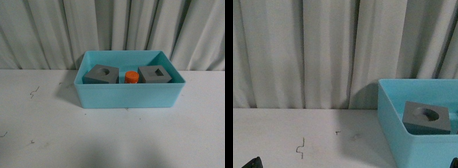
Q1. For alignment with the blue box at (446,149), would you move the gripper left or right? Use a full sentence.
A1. To line up with the blue box at (446,149), the gripper must shift right.

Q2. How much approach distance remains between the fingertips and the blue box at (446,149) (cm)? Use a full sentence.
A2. For the fingertips to be even with the blue box at (446,149), the arm must advance 23.1cm.

